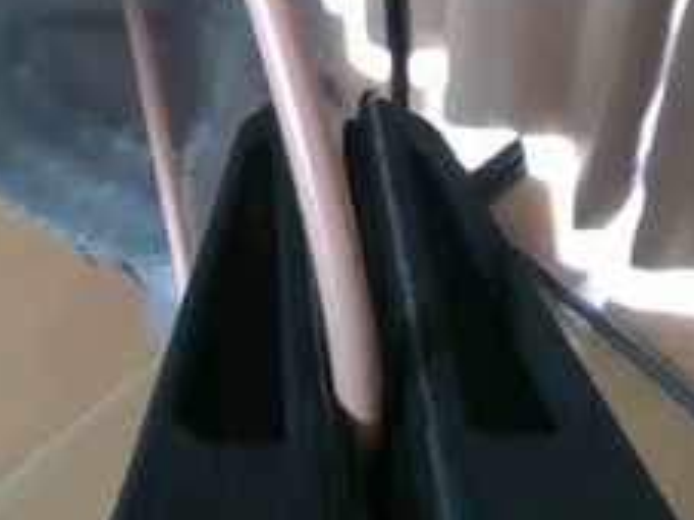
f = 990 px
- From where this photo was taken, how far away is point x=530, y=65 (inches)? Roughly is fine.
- 41 inches.
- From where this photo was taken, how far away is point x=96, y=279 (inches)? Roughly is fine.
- 49 inches.
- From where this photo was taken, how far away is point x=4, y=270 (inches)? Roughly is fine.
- 50 inches.
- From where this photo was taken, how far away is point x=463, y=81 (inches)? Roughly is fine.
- 44 inches.
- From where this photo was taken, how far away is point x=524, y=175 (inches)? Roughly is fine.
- 47 inches.
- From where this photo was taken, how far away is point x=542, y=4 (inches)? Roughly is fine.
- 37 inches.
